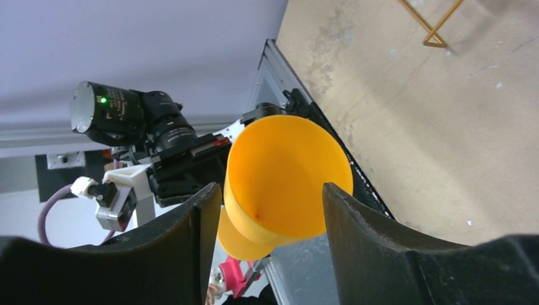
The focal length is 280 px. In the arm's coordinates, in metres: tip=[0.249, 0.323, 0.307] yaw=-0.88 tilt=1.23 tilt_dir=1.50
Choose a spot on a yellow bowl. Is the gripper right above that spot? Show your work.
Yellow bowl: pixel (286, 171)
Where the gripper would land: (532, 148)
Gap right in the picture ≈ -0.026 m
Gap up in the picture ≈ -0.002 m
Picture right, in the arm's axes = (cos(yaw), sin(yaw)) = (cos(-0.88), sin(-0.88)) = (0.637, -0.771)
Picture up, in the arm's axes = (-sin(yaw), cos(yaw)) = (0.771, 0.637)
Move = gap right × picture right + gap up × picture up = -0.026 × (0.637, -0.771) + (-0.002) × (0.771, 0.637) = (-0.018, 0.019) m
Target = tip + move = (0.249, 0.323) + (-0.018, 0.019) = (0.231, 0.342) m
Distance to move = √((-0.018)² + 0.019²) = 0.026 m
Lined up (within 0.02 m)? 0.026 ≥ 0.02, so no
